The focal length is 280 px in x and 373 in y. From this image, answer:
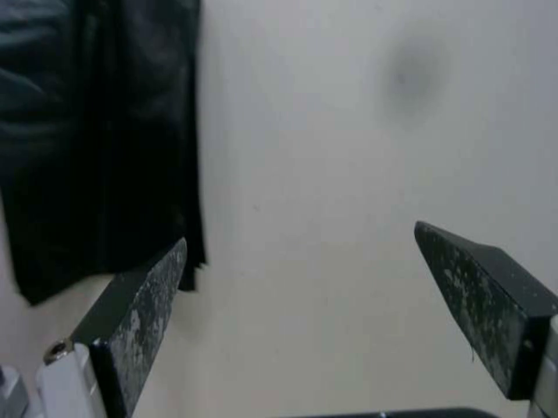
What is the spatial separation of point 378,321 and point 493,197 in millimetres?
239

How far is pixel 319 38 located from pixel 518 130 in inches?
13.24

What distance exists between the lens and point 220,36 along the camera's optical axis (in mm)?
411

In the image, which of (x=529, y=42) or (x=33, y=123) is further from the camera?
(x=529, y=42)

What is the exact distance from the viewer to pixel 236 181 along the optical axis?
43.2cm

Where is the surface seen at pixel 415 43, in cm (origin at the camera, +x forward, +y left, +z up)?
(42.3, -20.8, 18.9)

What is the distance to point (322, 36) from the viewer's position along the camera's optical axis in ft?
1.367

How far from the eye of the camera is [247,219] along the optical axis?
0.439m

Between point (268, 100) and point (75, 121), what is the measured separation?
9.88 inches

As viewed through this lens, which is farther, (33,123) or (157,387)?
(157,387)

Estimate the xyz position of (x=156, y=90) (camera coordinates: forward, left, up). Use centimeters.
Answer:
(33.8, 14.7, 10.8)

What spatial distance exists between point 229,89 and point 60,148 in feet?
0.729

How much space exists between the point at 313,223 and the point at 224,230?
14.0 cm

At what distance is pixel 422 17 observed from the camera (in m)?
0.419

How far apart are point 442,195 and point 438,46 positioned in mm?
171

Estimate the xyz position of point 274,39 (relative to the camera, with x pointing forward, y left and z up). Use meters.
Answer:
(0.415, 0.006, 0.188)

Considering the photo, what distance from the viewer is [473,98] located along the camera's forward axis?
0.434 meters

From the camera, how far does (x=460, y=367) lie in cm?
47.3

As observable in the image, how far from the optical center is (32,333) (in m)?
0.451

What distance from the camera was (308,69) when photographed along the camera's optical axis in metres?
0.421

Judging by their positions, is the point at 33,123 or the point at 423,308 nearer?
the point at 33,123
